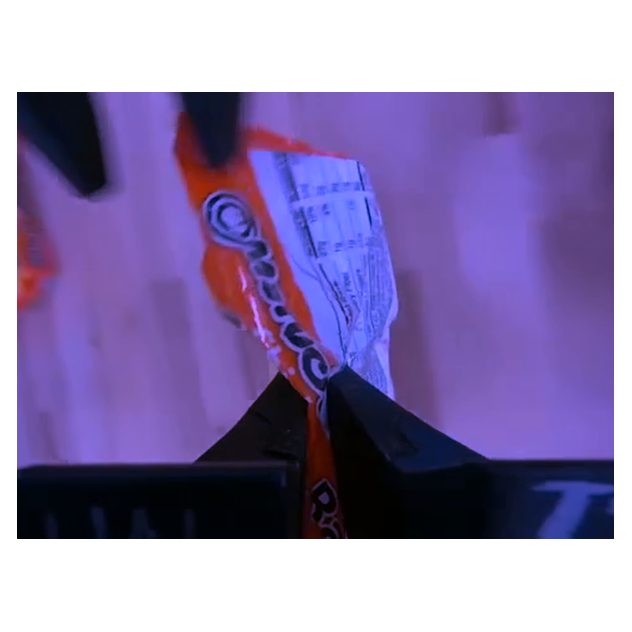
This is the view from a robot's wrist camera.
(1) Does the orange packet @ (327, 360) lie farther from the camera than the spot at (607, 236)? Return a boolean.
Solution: False
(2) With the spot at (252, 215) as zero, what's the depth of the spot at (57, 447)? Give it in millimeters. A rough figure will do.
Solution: 219 mm
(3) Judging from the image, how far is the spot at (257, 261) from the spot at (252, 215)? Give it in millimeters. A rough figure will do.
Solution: 10 mm
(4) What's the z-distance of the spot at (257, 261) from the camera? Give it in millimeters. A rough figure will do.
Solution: 86 mm
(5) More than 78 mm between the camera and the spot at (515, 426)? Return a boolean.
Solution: True
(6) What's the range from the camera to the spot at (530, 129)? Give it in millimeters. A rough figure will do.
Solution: 155 mm
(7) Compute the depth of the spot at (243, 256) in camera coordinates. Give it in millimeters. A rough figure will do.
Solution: 84 mm
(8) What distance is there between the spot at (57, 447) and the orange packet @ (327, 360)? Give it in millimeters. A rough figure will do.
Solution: 312 mm
